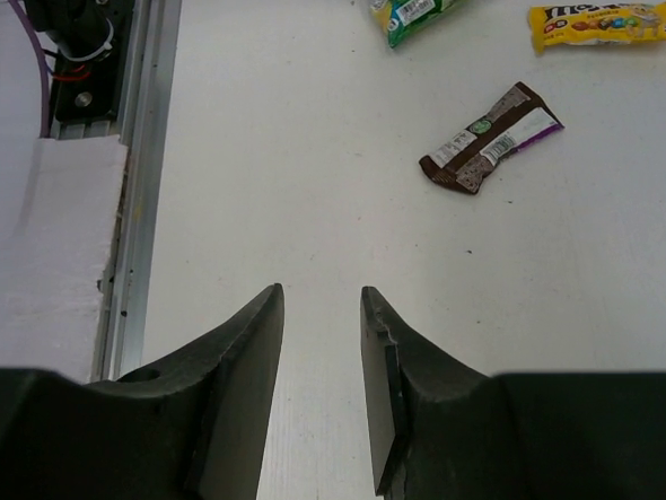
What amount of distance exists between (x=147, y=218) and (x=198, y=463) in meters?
0.42

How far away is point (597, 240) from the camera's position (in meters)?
0.37

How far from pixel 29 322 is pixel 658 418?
0.50 m

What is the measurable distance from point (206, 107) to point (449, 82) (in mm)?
259

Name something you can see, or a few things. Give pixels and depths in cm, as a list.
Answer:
- brown bar [492,140]: 39.3 cm

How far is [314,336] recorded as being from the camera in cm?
38.0

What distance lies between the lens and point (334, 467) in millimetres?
343

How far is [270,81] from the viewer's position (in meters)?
0.48

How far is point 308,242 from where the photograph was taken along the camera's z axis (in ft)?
1.34

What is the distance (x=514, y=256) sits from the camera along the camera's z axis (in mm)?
379

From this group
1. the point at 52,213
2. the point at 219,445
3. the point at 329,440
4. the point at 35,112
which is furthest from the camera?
the point at 35,112

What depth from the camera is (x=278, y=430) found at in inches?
14.09

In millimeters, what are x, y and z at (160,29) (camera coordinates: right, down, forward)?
(-208, -266, 531)

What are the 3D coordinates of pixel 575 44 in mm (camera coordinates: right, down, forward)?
(238, -202, 425)

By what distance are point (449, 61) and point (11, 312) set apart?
0.50 m

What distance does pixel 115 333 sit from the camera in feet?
1.33

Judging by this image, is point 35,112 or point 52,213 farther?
point 35,112

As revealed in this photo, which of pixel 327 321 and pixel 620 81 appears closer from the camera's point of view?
pixel 327 321
